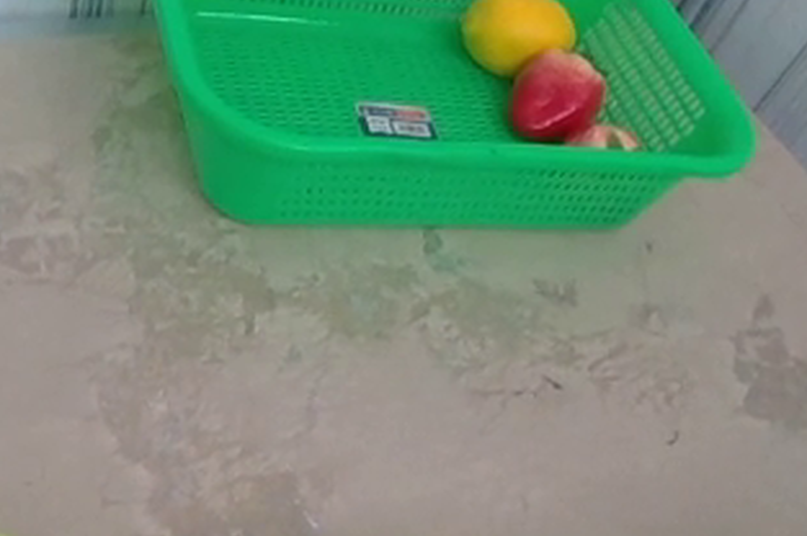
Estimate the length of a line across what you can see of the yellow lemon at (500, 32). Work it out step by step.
Physical size ≈ 7.4 cm
Edges: (466, 48), (561, 6)
Size in the image = √((561 - 466)² + (48 - 6)²) = 104 px
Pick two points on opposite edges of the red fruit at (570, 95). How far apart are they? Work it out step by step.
Physical size ≈ 6.3 cm
Edges: (511, 95), (604, 95)
Size in the image = 604 - 511 = 93 px
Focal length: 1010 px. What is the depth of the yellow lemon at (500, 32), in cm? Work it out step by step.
Distance from the camera = focal length × physical size / size in the image = 1010 × 7.4 / 104 = 71.9 cm
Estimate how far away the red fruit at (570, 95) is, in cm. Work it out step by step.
Distance from the camera = focal length × physical size / size in the image = 1010 × 6.3 / 93 = 68.4 cm
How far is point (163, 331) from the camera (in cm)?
52.7
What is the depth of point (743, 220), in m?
0.742
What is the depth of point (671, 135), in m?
0.674
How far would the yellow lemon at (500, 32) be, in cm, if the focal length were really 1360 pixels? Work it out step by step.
Distance from the camera = focal length × physical size / size in the image = 1360 × 7.4 / 104 = 96.8 cm
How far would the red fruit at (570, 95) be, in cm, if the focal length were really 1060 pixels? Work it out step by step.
Distance from the camera = focal length × physical size / size in the image = 1060 × 6.3 / 93 = 71.8 cm
